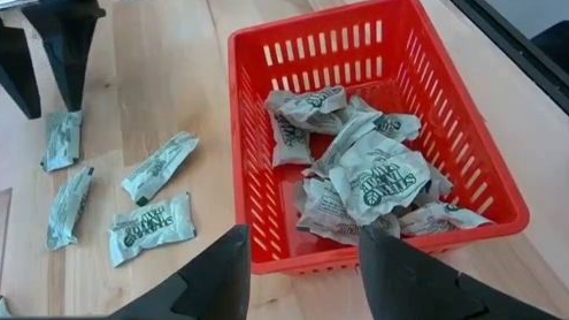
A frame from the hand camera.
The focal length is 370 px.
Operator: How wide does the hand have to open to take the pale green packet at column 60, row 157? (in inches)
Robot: 0.9 inches
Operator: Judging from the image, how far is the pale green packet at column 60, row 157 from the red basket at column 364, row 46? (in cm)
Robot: 22.8 centimeters
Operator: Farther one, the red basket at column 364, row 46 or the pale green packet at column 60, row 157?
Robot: the pale green packet
